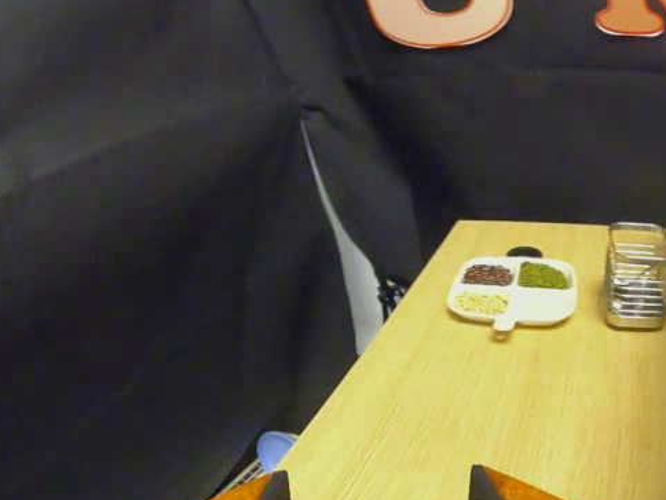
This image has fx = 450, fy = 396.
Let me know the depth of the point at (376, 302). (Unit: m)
1.172
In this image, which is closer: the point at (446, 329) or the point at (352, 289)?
point at (446, 329)
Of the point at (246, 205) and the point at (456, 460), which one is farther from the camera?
point at (246, 205)
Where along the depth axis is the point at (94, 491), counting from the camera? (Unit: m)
0.507
